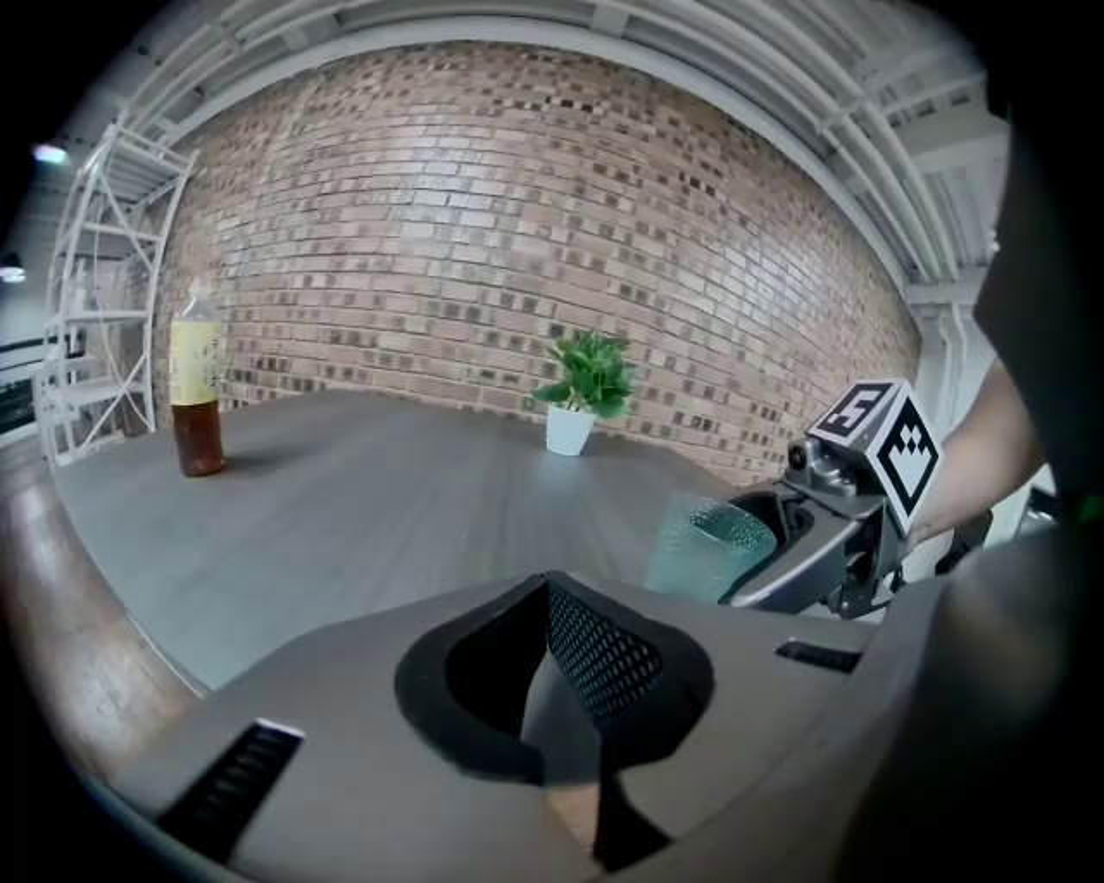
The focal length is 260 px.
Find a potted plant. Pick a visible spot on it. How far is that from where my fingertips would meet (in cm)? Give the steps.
Where the fingertips would meet: pixel (567, 562), depth ≈ 11.0 cm
Potted plant: pixel (595, 387), depth ≈ 50.1 cm
Forward = object depth − fingertip depth = 50.1 − 11.0 = 39.1 cm
Right of the fingertips ≈ 8.3 cm
Down from the fingertips ≈ -16.1 cm
Distance = √(forward² + right² + down²) = √(39.1² + 8.3² + (-16.1)²) = 43.1 cm
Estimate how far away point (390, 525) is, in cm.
21.9
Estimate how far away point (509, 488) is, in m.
0.353
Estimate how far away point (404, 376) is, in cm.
73.9
